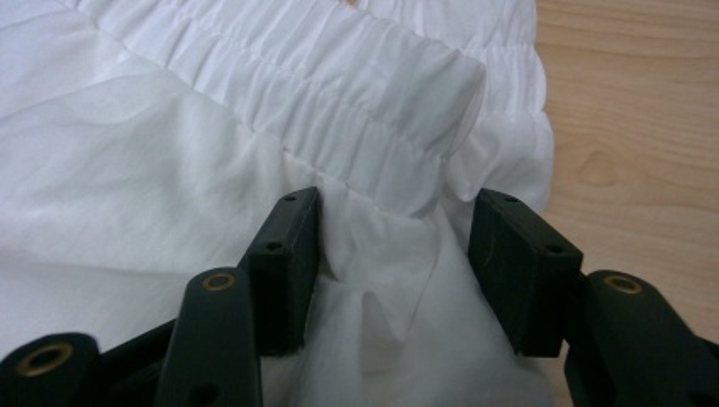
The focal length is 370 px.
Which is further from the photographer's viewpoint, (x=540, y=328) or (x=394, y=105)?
(x=394, y=105)

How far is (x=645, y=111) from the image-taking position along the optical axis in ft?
0.424

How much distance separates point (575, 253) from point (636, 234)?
61mm

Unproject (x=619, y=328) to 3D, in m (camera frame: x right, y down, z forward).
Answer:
(0.041, 0.020, 0.057)

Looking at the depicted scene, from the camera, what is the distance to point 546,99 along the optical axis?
4.93 inches

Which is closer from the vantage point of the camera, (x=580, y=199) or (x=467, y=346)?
(x=467, y=346)

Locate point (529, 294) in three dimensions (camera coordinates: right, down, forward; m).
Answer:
(0.033, 0.018, 0.071)

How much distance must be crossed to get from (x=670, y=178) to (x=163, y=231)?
15.9cm

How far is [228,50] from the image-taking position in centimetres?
15.4

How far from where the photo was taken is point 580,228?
4.40 inches

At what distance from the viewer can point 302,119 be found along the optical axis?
12.9 centimetres

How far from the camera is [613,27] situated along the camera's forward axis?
14.8cm

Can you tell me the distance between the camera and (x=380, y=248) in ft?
0.318

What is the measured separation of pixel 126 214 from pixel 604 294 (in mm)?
126

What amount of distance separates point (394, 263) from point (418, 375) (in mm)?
27

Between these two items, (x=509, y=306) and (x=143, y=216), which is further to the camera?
(x=143, y=216)

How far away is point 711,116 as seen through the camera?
0.127 m
